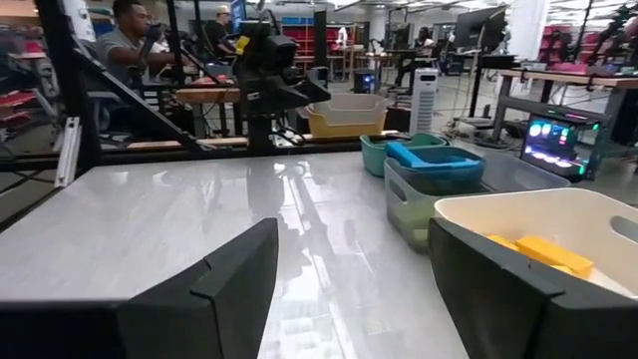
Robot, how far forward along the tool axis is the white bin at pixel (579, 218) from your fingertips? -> 235 mm
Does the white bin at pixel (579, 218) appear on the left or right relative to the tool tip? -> right
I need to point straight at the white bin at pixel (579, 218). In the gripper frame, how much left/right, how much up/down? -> right by 289 mm, then down by 114 mm
